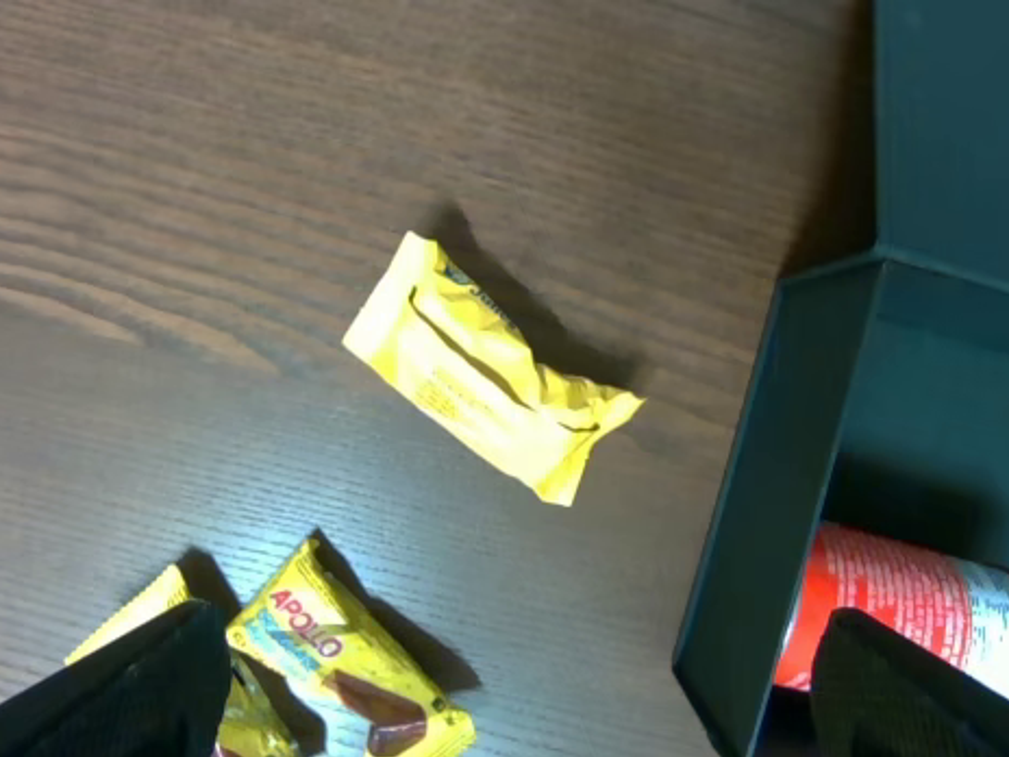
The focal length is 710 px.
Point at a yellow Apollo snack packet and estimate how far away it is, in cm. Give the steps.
Location: (436, 338)
Opposite edges: (444, 426), (517, 331)
Size in pixels = √((517 − 444)² + (426 − 331)²) = 120 px
Physical size ≈ 4.8 cm
Distance = focal length × physical size / size in pixels = 710 × 4.8 / 120 = 28.4 cm
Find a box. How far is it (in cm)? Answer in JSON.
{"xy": [973, 423], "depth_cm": 31.4}
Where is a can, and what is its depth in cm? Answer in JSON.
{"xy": [957, 605], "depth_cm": 25.0}
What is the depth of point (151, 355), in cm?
30.5
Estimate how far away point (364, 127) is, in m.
0.304
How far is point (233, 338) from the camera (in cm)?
30.6
